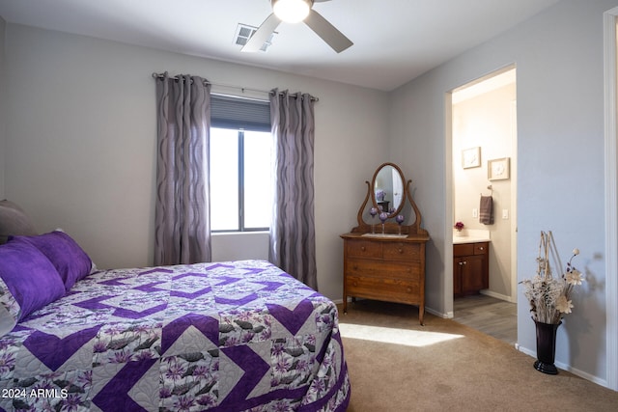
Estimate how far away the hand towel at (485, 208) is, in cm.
406.2
